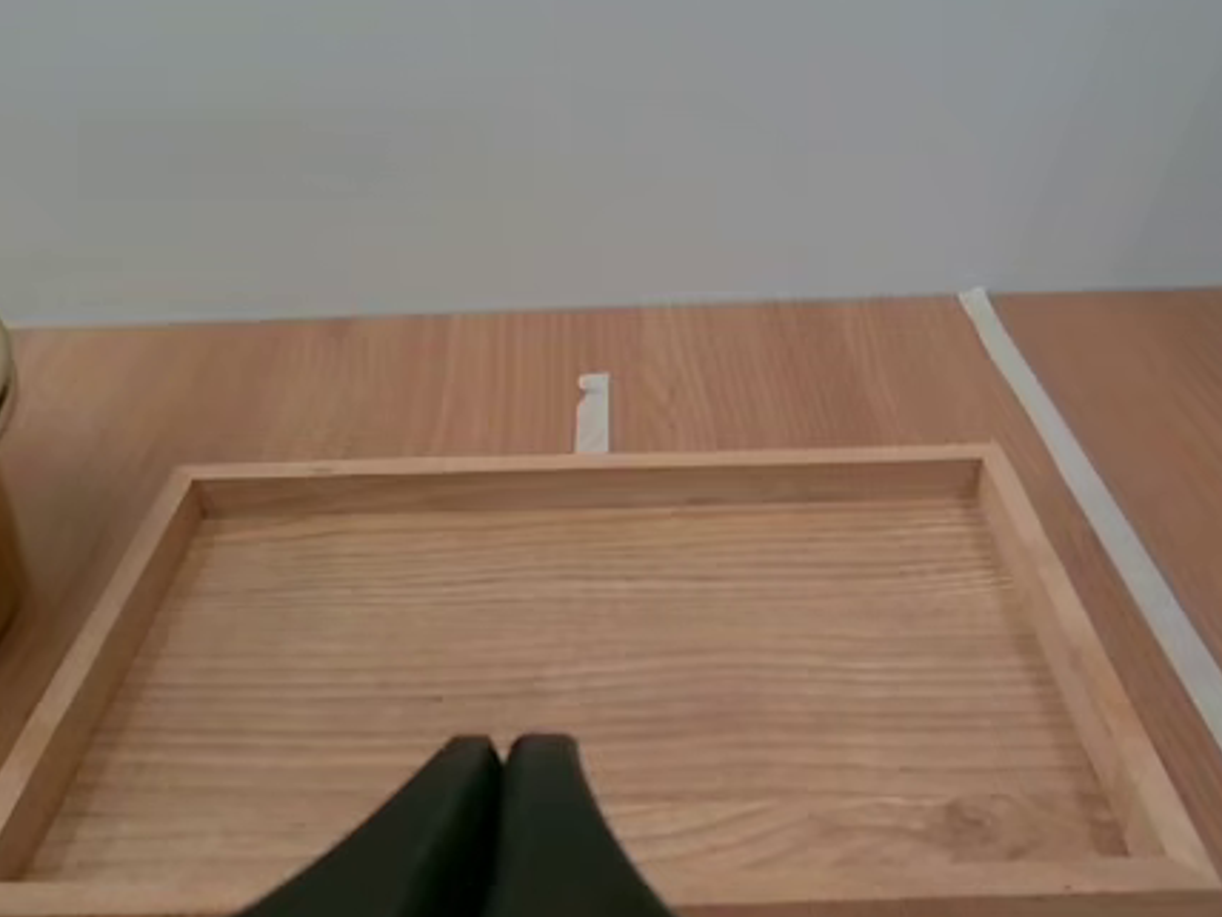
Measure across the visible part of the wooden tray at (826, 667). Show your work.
Actual size ≈ 25.7 cm
Opposite edges: (28, 729), (1127, 702)
Size in the image = √((1127 − 28)² + (729 − 702)²) = 1099 px
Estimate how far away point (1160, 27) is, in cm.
41.5
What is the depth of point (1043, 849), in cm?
24.3
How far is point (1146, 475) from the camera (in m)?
0.367
